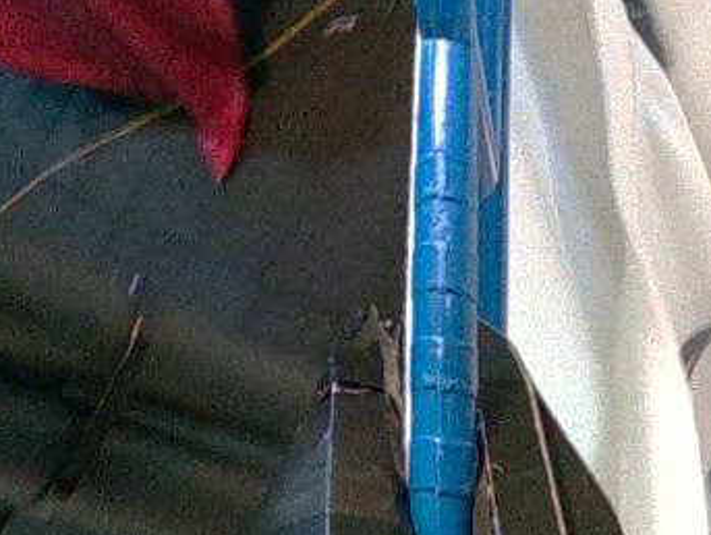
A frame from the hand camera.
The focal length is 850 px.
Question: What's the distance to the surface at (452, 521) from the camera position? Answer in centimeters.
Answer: Estimated at 7.3 cm.

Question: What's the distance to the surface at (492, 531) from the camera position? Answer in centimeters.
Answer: Estimated at 7.0 cm.

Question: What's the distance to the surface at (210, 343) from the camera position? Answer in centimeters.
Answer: Estimated at 14.1 cm.

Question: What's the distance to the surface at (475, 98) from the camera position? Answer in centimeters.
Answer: Estimated at 8.3 cm.

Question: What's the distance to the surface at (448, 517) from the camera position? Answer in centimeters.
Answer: Estimated at 7.3 cm.

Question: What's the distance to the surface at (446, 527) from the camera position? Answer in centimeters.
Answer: Estimated at 7.3 cm.

